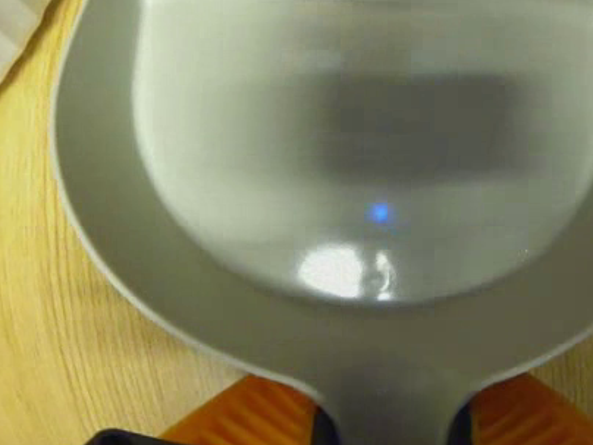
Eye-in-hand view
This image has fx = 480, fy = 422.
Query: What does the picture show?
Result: A close-up of a shiny grey, rounded, shallow object with a narrow neck, above a wood-grain surface.
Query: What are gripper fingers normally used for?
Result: Grasping and holding objects
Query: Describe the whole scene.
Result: A glossy grey object with a rounded, dished shape fills most of the view, with light reflections and a small blue spot on it. Its narrow neck is at the bottom between orange and black gripper parts. Behind it is a light wood-grain surface, and part of a pale ridged item shows in the top left corner.
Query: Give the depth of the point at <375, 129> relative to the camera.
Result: 138 millimetres.
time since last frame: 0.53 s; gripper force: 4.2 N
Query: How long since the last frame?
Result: It has been 0.53 s since the last frame.
